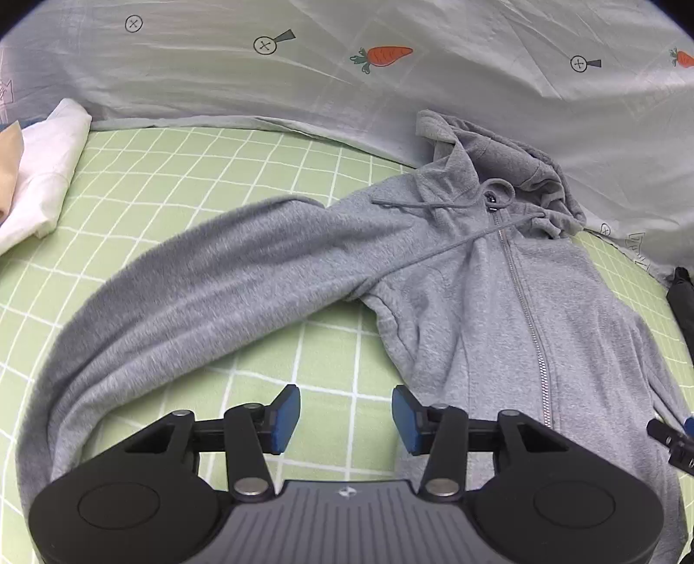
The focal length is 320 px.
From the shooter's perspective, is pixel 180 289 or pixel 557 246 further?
pixel 557 246

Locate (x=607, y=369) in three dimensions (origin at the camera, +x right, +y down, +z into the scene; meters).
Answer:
(0.262, 0.055, 0.242)

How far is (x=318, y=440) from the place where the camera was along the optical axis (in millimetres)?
181

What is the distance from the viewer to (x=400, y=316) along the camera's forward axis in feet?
0.717

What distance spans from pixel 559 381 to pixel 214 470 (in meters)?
0.269

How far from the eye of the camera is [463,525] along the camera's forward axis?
4.7 centimetres

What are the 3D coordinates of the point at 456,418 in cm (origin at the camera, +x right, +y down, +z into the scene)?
(3.4, 3.2, 9.1)

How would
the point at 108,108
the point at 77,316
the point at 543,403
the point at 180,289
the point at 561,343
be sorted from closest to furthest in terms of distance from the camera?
the point at 77,316
the point at 180,289
the point at 543,403
the point at 561,343
the point at 108,108

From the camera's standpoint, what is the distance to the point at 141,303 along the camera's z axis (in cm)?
17.4

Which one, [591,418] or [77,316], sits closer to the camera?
[77,316]

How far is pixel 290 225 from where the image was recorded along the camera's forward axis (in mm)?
221

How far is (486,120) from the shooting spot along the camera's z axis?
352 millimetres

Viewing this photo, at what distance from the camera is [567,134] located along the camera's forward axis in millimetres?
335

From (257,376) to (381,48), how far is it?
374 millimetres

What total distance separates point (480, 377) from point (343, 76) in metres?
0.363

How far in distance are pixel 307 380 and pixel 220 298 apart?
0.245ft

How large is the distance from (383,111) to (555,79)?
24.8cm

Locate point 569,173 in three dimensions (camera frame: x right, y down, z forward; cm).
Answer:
(35.0, -22.0, 38.2)

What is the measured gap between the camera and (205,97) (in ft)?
1.070

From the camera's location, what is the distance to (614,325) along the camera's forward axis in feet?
0.862

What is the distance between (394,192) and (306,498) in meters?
0.306

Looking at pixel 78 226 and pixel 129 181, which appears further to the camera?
pixel 129 181

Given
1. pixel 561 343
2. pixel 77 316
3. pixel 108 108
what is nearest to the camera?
pixel 77 316
